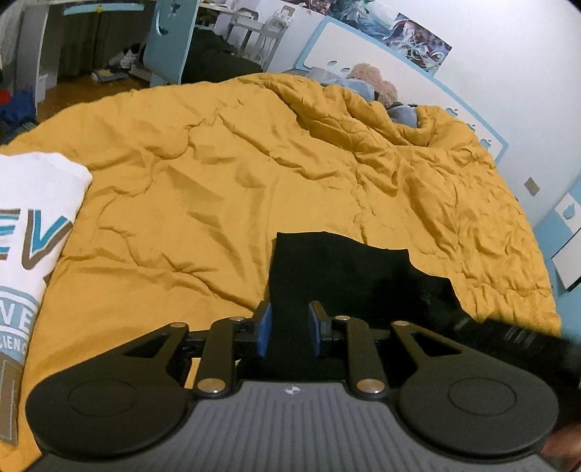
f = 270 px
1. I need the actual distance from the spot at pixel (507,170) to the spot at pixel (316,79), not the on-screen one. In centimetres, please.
Somewhere around 160.9 cm.
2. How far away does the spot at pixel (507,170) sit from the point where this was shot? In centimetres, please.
The camera is 154.7 cm from the spot at pixel (507,170).
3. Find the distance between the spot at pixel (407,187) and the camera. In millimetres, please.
About 676 mm.
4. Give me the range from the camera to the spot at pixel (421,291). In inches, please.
It's roughly 16.4 in from the lens.
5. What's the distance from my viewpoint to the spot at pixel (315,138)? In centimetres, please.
Roughly 70.2 cm.
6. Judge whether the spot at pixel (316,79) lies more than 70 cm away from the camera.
yep
